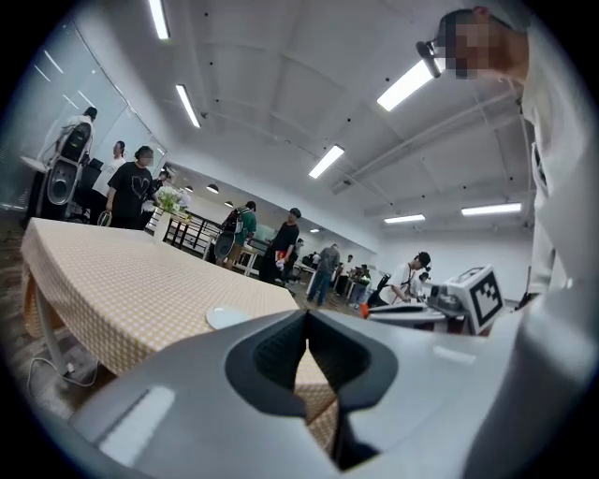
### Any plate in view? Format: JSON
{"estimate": true}

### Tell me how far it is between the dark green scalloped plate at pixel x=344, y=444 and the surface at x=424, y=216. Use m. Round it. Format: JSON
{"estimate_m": null}

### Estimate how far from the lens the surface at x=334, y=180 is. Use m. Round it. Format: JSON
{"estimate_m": 4.0}

